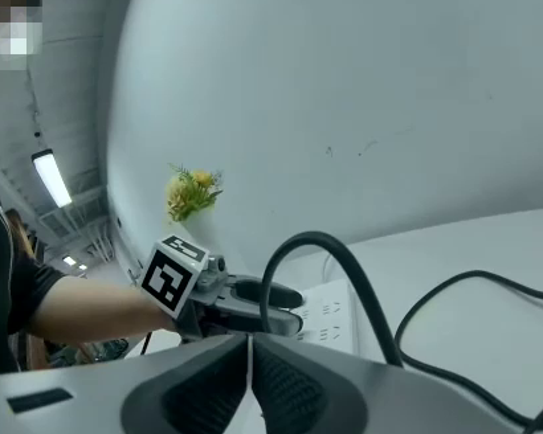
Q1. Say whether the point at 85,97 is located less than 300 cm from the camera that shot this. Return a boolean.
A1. true

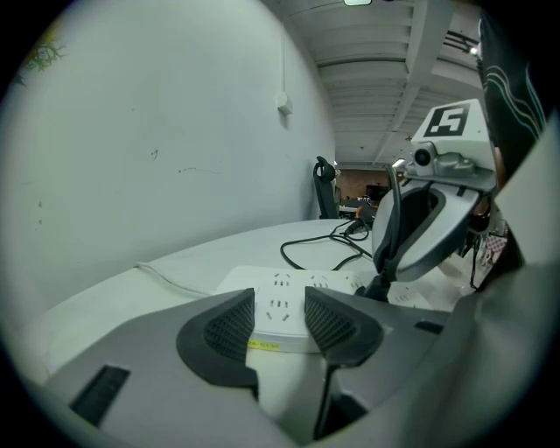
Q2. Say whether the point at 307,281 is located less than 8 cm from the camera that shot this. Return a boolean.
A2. false

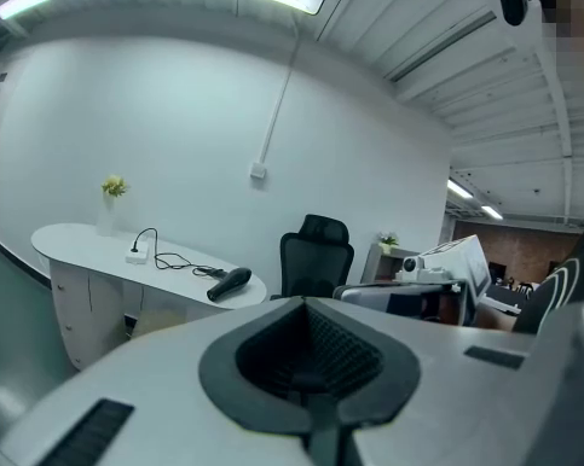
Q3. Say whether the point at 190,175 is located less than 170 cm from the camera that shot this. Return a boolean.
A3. true

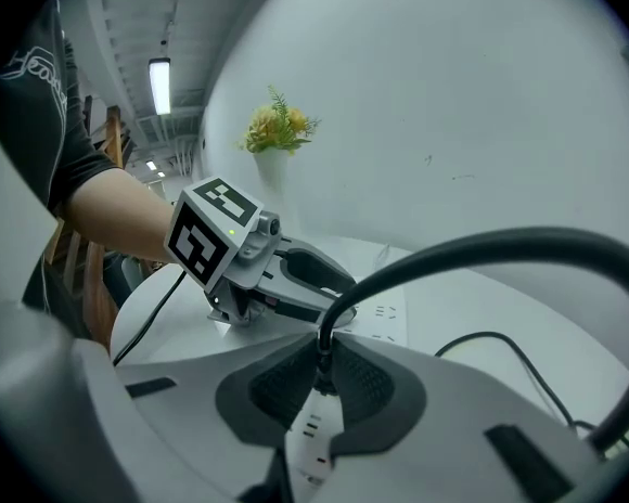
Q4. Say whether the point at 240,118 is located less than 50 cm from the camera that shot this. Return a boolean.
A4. false

